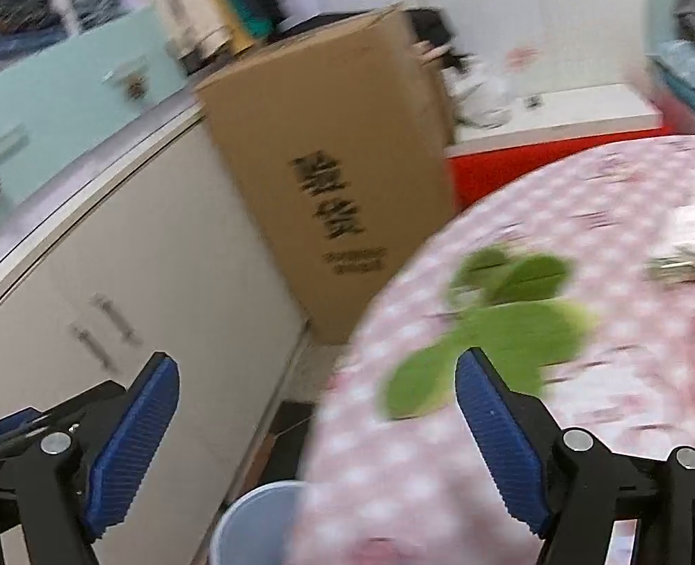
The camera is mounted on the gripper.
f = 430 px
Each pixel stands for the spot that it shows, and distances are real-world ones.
line length the spot at [265, 363] to the spot at [293, 39] - 32 inches
the spot at [293, 39] camera depth - 35 inches
sensor-to-spot at [655, 347] distance - 8 inches
more distant of the spot at [265, 363] / the spot at [19, 46] - The spot at [265, 363]
the spot at [345, 35] camera distance - 27 inches
estimated depth of the spot at [581, 460] - 3 inches
the spot at [675, 156] z-depth - 12 inches
spatial distance the spot at [345, 35] to the spot at [19, 46] - 25 inches
